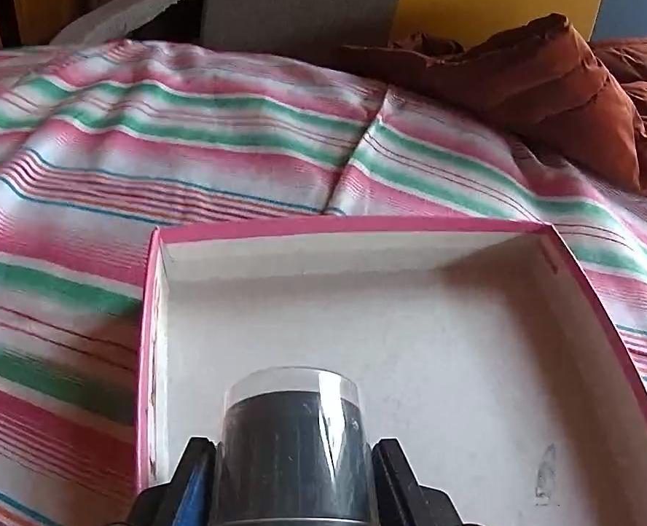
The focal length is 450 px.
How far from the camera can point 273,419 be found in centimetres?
9.7

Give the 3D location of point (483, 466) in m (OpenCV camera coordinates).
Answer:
(0.061, 0.074, 0.147)

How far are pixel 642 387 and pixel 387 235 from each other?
5.10 inches

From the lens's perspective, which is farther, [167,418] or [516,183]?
[516,183]

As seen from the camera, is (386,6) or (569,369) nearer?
(569,369)

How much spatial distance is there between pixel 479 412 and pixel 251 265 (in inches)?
4.33

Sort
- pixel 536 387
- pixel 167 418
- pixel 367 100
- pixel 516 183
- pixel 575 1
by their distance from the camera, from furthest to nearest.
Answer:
pixel 575 1 > pixel 367 100 > pixel 516 183 > pixel 536 387 > pixel 167 418

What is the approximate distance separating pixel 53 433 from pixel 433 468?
0.143 meters

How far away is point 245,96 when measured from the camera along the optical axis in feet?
1.011

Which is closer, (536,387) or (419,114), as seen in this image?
(536,387)

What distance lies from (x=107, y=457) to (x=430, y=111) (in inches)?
12.64

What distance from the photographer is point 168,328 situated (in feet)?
0.557

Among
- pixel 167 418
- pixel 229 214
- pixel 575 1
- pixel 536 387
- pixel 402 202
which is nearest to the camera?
pixel 167 418

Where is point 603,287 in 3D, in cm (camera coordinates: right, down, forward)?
(17.0, 0.8, 23.3)

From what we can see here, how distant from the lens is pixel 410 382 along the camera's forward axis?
16.9 centimetres

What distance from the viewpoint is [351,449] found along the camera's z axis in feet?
0.321

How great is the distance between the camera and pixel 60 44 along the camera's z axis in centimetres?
45.9

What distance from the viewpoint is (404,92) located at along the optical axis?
35.3 cm

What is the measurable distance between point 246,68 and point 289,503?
34.9cm

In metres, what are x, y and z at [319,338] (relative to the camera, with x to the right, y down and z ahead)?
(-0.002, 0.030, 0.177)

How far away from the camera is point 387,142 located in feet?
0.937

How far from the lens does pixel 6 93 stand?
28.4 centimetres

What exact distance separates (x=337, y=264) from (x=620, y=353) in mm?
132
